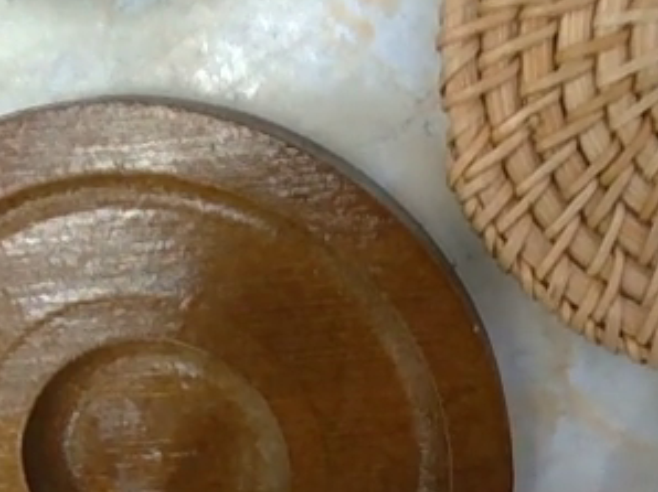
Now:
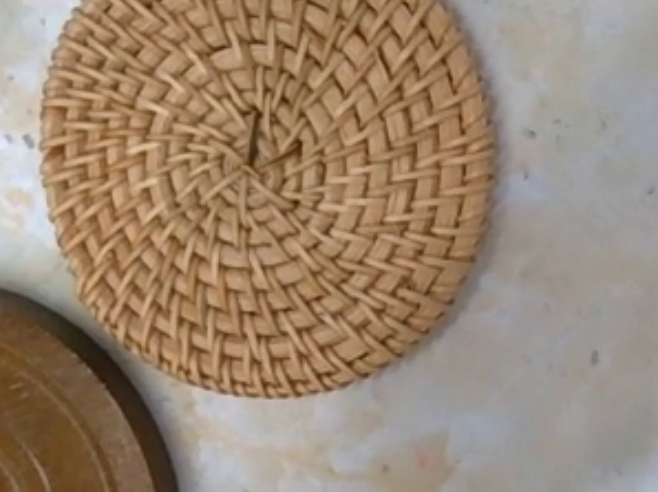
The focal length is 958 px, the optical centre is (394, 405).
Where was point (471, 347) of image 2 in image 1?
out of view
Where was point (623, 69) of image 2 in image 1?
out of view
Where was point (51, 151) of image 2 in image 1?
out of view
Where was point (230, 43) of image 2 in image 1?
out of view
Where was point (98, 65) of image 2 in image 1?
out of view
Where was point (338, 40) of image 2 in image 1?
out of view
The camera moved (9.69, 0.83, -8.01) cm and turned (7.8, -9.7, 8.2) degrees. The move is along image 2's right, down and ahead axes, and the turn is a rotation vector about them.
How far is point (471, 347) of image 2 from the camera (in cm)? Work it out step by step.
Same point in image 1: out of view, so can't triangulate
Depth ~ 20.6 cm
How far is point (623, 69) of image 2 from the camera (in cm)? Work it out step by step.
Same point in image 1: out of view, so can't triangulate
Depth ~ 18.7 cm
